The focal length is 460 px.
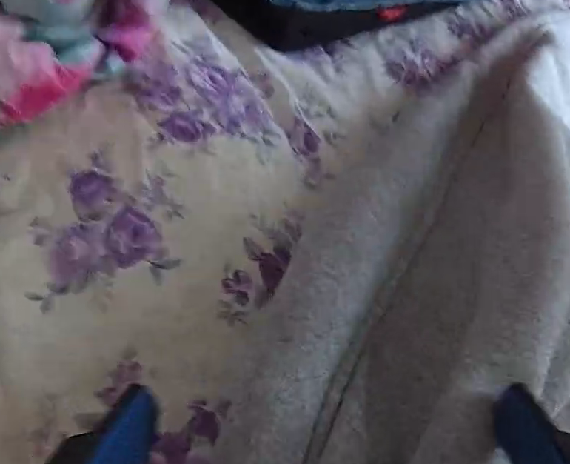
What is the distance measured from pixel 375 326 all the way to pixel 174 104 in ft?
0.381

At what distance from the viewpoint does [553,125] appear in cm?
19.6

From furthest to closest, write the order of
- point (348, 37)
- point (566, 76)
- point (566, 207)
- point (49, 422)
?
point (566, 76), point (348, 37), point (566, 207), point (49, 422)

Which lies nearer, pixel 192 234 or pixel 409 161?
pixel 192 234

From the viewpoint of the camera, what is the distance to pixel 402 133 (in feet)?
0.673

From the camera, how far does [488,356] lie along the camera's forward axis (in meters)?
0.121

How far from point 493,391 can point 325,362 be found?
0.051m

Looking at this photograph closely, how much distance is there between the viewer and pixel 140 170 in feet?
0.521

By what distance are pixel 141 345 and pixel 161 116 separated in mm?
89

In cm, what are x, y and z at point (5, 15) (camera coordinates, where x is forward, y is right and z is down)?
(12.6, -10.0, -7.8)

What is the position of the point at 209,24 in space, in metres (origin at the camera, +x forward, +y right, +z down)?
(0.218, -0.041, -0.107)

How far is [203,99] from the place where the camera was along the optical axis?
183 millimetres

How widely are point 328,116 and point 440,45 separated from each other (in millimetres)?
131

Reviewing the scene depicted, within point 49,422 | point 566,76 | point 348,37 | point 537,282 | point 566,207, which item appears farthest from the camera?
point 566,76

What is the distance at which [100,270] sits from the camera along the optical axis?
139 millimetres

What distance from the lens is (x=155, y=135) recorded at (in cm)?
16.7

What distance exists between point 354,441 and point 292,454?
20mm

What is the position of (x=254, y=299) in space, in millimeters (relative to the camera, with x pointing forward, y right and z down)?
(146, -10, 21)

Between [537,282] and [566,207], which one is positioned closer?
[537,282]

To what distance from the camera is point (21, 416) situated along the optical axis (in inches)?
4.44

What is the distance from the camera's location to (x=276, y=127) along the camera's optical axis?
0.193 metres

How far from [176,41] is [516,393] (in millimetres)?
195

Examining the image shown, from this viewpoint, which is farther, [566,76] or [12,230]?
[566,76]
